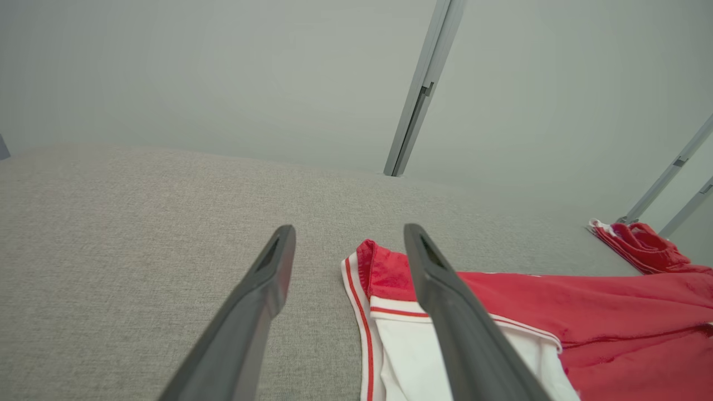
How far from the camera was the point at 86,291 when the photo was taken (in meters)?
0.188

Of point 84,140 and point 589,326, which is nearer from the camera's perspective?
point 589,326

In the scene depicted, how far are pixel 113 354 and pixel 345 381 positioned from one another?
14.7cm

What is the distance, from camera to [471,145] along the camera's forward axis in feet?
2.627

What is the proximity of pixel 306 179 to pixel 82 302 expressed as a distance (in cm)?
27.8

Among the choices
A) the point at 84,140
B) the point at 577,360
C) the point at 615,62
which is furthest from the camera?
the point at 615,62

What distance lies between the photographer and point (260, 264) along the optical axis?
8.4 cm

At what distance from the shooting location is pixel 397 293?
0.789ft

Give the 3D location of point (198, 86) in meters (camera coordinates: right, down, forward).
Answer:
(-0.360, -0.287, 0.606)

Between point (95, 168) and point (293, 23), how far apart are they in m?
0.463

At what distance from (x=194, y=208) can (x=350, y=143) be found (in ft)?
1.696

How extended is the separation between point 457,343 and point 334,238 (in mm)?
234

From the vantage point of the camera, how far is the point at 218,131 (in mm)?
669

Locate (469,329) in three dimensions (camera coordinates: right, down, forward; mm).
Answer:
(27, 28, 64)

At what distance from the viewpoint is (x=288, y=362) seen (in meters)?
0.183

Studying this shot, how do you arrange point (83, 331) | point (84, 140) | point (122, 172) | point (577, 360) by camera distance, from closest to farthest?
1. point (83, 331)
2. point (577, 360)
3. point (122, 172)
4. point (84, 140)

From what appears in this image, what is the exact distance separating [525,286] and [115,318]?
34.9 centimetres

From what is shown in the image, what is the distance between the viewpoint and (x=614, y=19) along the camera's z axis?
2.110 ft

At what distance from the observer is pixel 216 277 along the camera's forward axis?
222mm

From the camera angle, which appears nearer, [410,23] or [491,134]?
[410,23]

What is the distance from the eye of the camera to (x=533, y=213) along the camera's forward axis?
483 millimetres

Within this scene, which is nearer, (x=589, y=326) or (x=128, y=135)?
(x=589, y=326)

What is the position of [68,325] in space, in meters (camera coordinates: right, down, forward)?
(-0.189, 0.074, 0.168)
